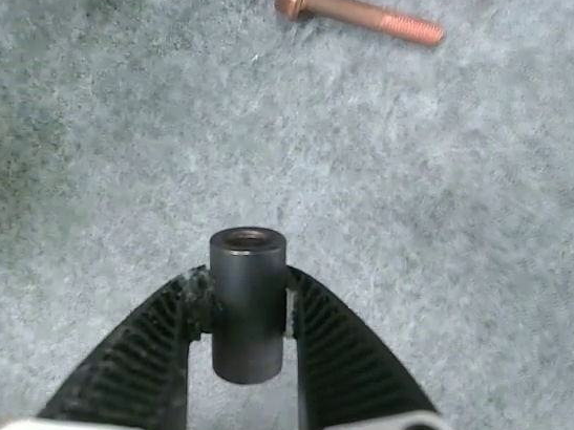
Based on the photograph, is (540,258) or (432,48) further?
(540,258)

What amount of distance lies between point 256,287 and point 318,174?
0.116 m

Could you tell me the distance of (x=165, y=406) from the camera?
85mm

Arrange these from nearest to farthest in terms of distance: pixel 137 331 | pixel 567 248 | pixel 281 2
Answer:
pixel 137 331, pixel 281 2, pixel 567 248

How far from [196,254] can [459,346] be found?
0.149 metres

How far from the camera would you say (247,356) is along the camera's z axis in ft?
0.404

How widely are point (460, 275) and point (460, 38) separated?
0.116 m

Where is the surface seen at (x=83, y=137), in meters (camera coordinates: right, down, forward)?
(-0.091, -0.034, 0.212)

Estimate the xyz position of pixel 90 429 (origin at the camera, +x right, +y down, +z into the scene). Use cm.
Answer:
(-3.2, 3.5, 7.6)

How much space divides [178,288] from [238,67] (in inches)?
4.90

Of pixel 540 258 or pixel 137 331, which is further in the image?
pixel 540 258

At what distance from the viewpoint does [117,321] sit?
236mm

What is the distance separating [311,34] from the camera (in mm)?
211

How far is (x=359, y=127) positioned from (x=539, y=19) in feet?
0.308

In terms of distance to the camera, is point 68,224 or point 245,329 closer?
point 245,329

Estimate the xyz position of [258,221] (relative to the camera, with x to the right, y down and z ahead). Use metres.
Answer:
(-0.014, 0.003, 0.230)

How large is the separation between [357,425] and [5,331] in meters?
0.214

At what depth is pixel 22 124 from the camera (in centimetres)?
20.7

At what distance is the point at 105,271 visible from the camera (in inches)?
8.99

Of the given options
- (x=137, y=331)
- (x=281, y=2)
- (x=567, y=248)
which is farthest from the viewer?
(x=567, y=248)

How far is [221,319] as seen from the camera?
0.122 m

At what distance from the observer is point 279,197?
8.97 inches

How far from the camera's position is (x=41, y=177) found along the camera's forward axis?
21.4cm
